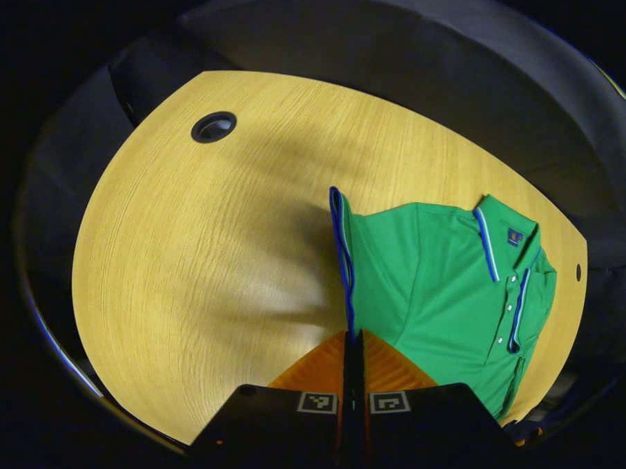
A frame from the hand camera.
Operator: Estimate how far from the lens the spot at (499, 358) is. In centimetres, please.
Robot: 17.2 centimeters
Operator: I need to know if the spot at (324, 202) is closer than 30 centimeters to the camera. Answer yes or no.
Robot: yes
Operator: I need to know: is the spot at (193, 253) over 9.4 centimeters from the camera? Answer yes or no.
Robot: yes
